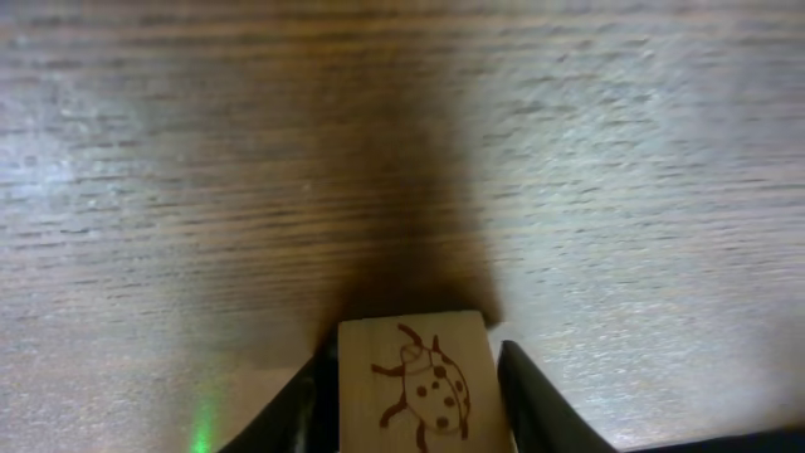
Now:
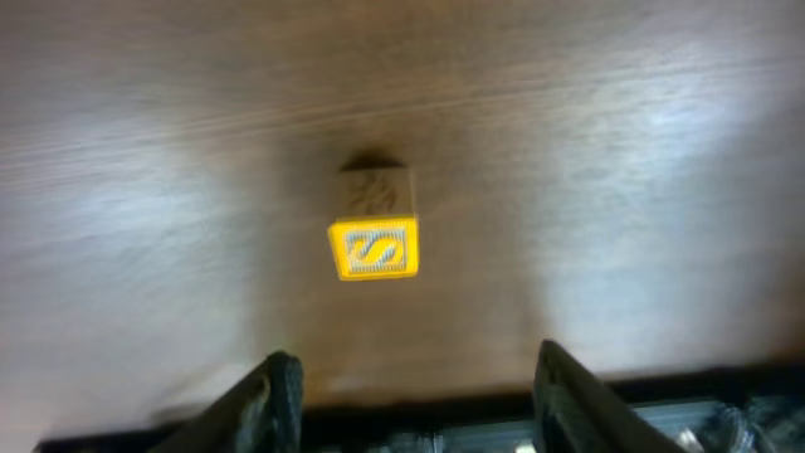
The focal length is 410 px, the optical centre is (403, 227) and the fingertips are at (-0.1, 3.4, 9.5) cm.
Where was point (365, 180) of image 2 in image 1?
[404, 344]
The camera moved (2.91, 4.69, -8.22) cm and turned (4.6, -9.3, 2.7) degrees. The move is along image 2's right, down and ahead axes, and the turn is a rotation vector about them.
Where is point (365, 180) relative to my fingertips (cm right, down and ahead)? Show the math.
Same point in image 1: (404, 344)
Lens distortion: small
Corrected for the turn = (404, 344) rotated by (-4.6, 9.3, -2.7) degrees = (479, 381)
Disparity in y = 381 - 180 = 201 px
Pixels from centre = 381 - 227 = 154 px
Depth = (focal length * move down - pixels from centre * move ahead) / disparity = (410 * 4.69 - 154 * (-8.22)) / 201 = (1922.9 - (-1265.88)) / 201 = 3188.78 / 201 = 15.9 cm
Right of the camera = (x - centre x) * depth / focal length = (365 - 403) * 15.9 / 410 = -1.5 cm
Down from the camera = (y - centre y) * depth / focal length = (180 - 227) * 15.9 / 410 = -1.8 cm
Offset = (right, down, depth) - fingertips = (-1.5, -1.8, 15.9) - (-0.1, 3.4, 9.5) = (-1.4, -5.2, 6.4) cm
Would closing now pinch that exact spot? no
